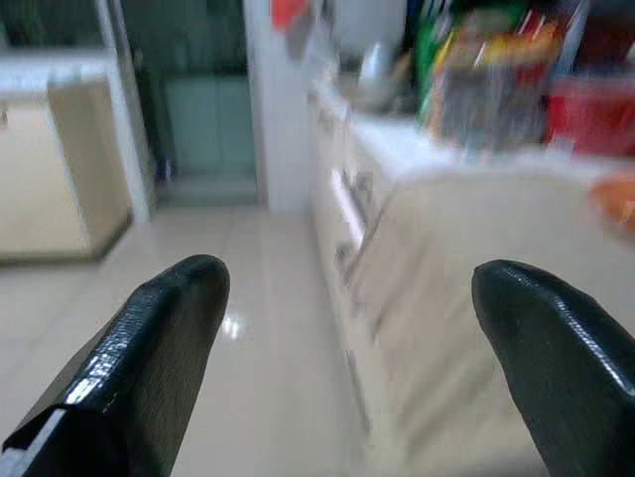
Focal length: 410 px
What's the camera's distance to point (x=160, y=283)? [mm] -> 77 millimeters
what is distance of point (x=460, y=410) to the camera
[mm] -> 219 millimeters
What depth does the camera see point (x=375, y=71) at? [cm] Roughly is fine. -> 76 centimeters
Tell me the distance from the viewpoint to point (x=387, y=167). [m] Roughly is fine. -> 0.51 meters
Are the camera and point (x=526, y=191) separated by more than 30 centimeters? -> yes
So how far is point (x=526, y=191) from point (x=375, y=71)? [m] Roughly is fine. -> 0.47 meters
